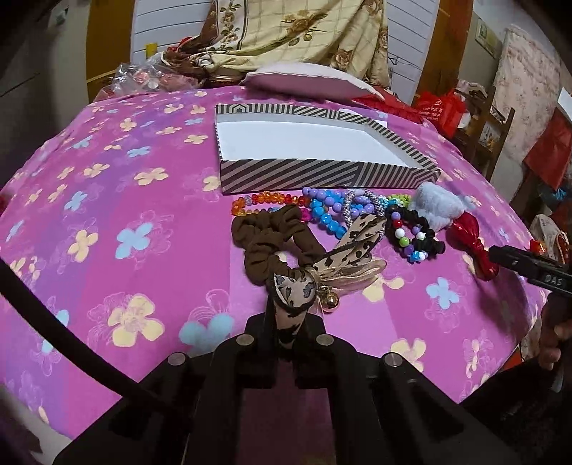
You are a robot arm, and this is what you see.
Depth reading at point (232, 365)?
Roughly 0.065 meters
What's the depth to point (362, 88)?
Roughly 0.518 meters
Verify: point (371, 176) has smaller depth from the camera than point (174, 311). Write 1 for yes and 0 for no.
0
